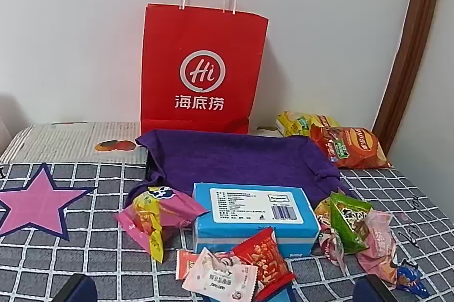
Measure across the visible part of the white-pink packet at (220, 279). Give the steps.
Physical size ≈ 8.0 cm
Endpoints: (188, 268), (254, 291)
Size in the image = sqrt((254 - 188)^2 + (291 - 268)^2) = 70 px
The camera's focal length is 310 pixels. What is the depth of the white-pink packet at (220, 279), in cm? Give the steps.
Depth = focal length * physical size / size in the image = 310 * 8.0 / 70 = 35.4 cm
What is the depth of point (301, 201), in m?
0.412
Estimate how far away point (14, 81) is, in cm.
54.5
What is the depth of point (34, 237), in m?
0.352
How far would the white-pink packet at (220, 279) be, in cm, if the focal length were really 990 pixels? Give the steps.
Depth = focal length * physical size / size in the image = 990 * 8.0 / 70 = 113.1 cm
